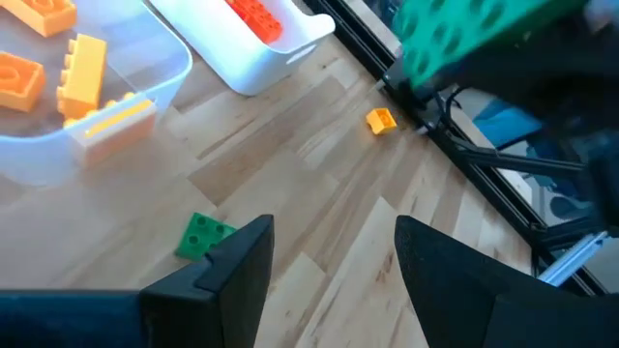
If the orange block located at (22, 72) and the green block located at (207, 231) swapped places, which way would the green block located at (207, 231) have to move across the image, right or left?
left

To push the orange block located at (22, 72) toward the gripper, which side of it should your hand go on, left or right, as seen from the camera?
left

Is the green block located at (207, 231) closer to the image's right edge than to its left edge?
no

